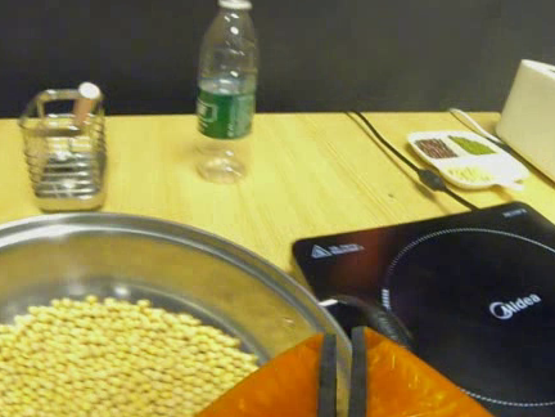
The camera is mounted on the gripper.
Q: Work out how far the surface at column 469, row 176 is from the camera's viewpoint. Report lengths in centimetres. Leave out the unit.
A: 47.0
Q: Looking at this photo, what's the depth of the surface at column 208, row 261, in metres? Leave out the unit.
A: 0.243
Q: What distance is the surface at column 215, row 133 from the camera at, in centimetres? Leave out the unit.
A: 42.9
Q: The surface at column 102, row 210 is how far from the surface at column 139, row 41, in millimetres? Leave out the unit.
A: 359
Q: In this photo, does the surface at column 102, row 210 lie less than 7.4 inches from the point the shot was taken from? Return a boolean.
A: false
